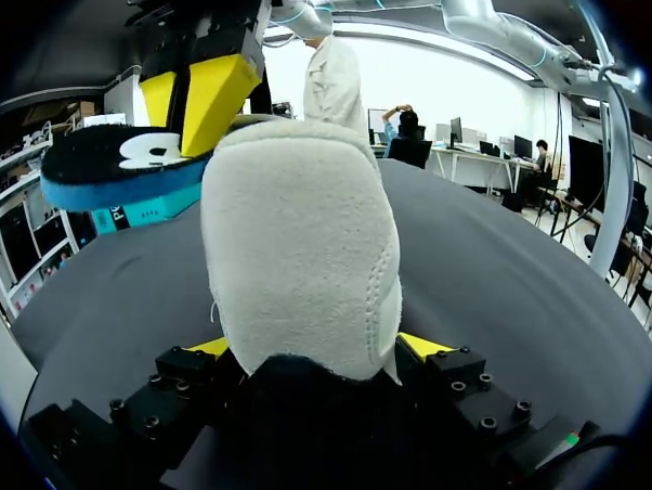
(1) Determine whether the spot at (x=433, y=274) or the spot at (x=271, y=282) is closer to the camera.
[A] the spot at (x=433, y=274)
[B] the spot at (x=271, y=282)
Solution: B
(2) Determine whether the spot at (x=182, y=338) or the spot at (x=159, y=284) is closer to the camera.
[A] the spot at (x=182, y=338)
[B] the spot at (x=159, y=284)
Solution: A
(3) Determine whether the spot at (x=441, y=137) or the spot at (x=276, y=194) is closer to the camera.
[A] the spot at (x=441, y=137)
[B] the spot at (x=276, y=194)
Solution: B
(4) Measure the spot at (x=305, y=284) to the spot at (x=182, y=338), straight line.
[A] 85 mm
[B] 135 mm
Solution: B
(5) How far away from the viewer does the spot at (x=305, y=284) sit?
[A] 61 mm
[B] 121 mm
Solution: A
(6) Checking: how far is the spot at (x=276, y=194) from the spot at (x=159, y=284)?
[A] 529 mm
[B] 341 mm
[C] 220 mm
[D] 820 mm
Solution: C
